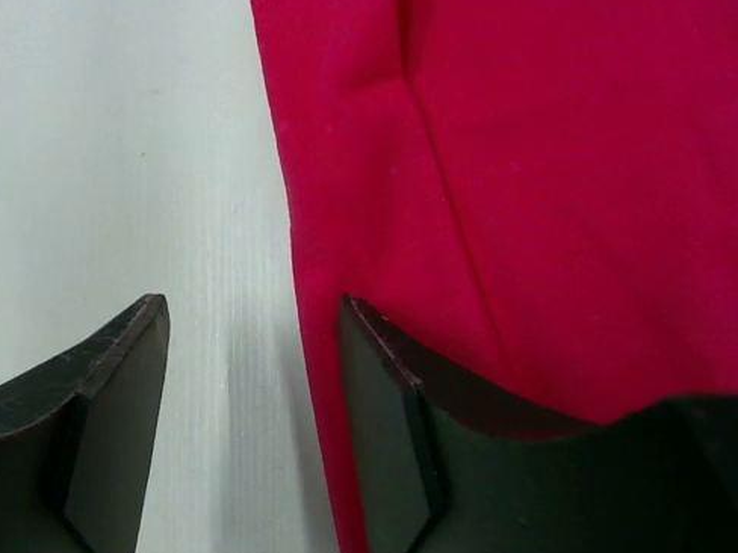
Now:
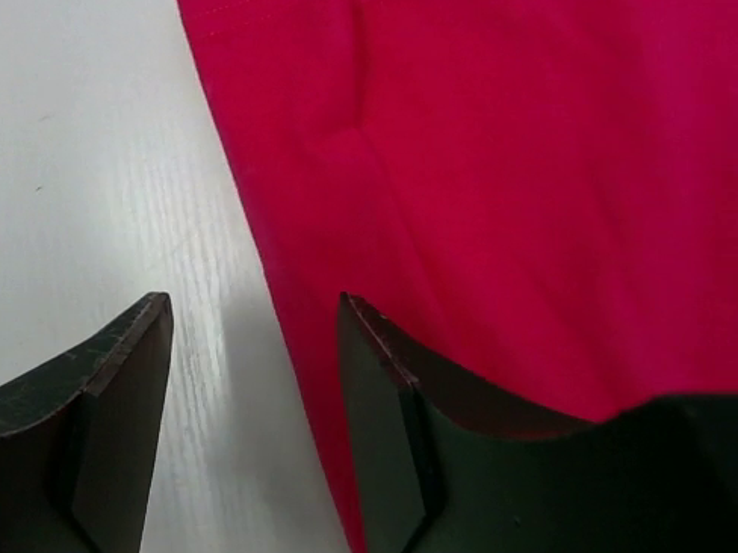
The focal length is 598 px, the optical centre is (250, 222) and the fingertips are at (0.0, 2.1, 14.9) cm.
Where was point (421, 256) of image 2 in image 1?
[466, 227]
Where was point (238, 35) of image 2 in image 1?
out of view
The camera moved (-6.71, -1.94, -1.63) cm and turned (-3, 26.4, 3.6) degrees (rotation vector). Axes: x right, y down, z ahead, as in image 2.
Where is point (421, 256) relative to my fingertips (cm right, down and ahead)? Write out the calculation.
In image 1: (466, 227)
Lens distortion: small
Without the rotation = (466, 227) rotated by (3, -26.4, -3.6) degrees = (181, 191)
Shift in x = 181 − 421 = -240 px
Pixels from centre = 181 − 250 = -69 px
Depth = (focal length × move right − pixels from centre × move ahead) / shift = (598 × (-6.71) − (-69) × (-1.63)) / (-240) = (-4012.58 − 112.47) / (-240) = -4125.05 / (-240) = 17.2 cm
Right of the camera = (x − centre x) × depth / focal length = (421 − 250) × 17.2 / 598 = 4.9 cm
Down from the camera = (y − centre y) × depth / focal length = (256 − 222) × 17.2 / 598 = 1.0 cm
From the fingertips = (right, down, depth) − fingertips = (4.9, 1.0, 17.2) − (0.0, 2.1, 14.9) = (4.9, -1.1, 2.3) cm
Between the fingers? no
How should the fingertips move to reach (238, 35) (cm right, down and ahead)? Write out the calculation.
In image 1: out of view, so can't triangulate
Depth ≈ 17.9 cm
Right of the camera = (x − centre x) × depth / focal length = (238 − 250) × 17.9 / 598 = -0.4 cm
Down from the camera = (y − centre y) × depth / focal length = (35 − 222) × 17.9 / 598 = -5.6 cm
From the fingertips = (right, down, depth) − fingertips = (-0.4, -5.6, 17.9) − (0.0, 2.1, 14.9) = (-0.4, -7.7, 3.0) cm
Between the fingers? no
